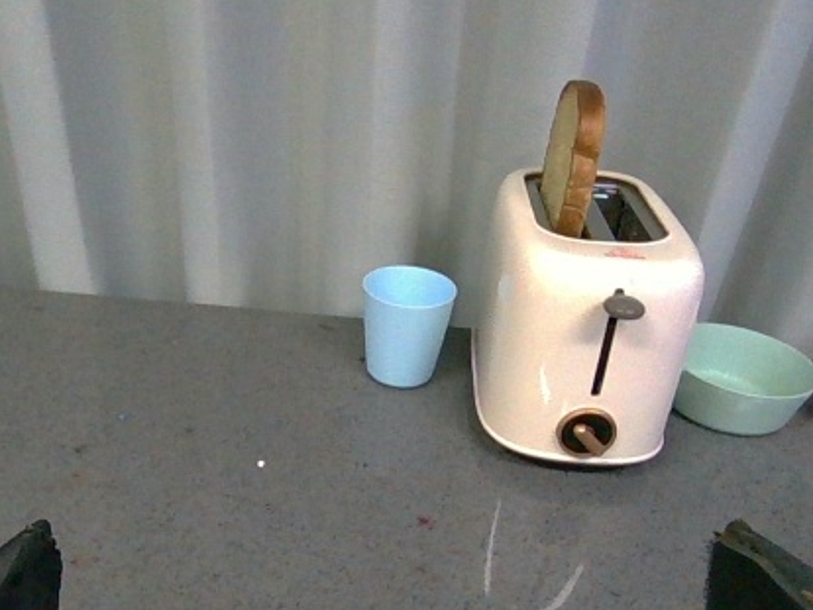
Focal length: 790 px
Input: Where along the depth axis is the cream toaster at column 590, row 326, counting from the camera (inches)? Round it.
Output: Approximately 20 in.
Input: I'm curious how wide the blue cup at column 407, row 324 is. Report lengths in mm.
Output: The blue cup at column 407, row 324: about 67 mm.
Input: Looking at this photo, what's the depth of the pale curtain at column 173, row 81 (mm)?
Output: I'd estimate 666 mm.
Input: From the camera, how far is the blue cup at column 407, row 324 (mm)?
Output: It's about 618 mm away.
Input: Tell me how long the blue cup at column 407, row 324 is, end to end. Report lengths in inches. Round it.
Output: Estimated 4 in.
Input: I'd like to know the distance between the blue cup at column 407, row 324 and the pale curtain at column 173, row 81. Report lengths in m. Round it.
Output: That's roughly 0.29 m.
